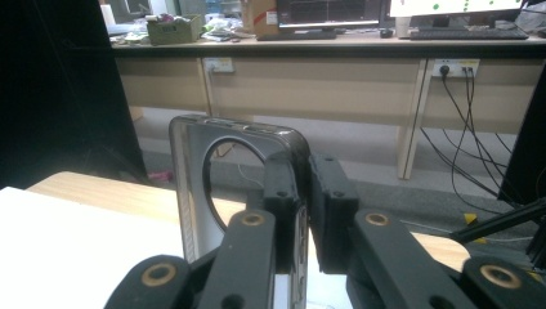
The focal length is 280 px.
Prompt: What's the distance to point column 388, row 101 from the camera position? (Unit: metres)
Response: 1.471 metres

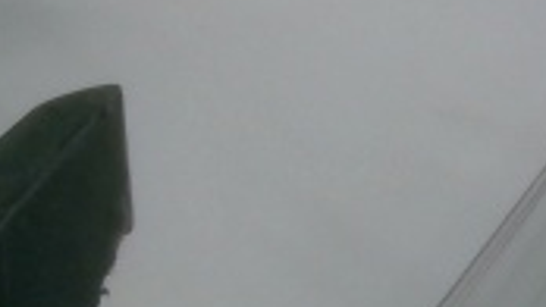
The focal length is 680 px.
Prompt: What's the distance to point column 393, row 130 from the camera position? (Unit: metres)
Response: 0.292 metres

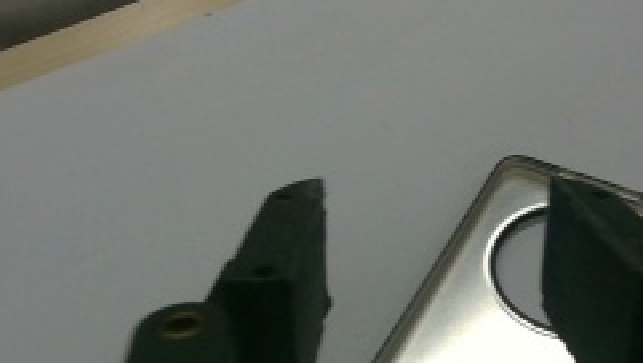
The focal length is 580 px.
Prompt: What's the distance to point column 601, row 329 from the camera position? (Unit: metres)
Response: 0.078 metres

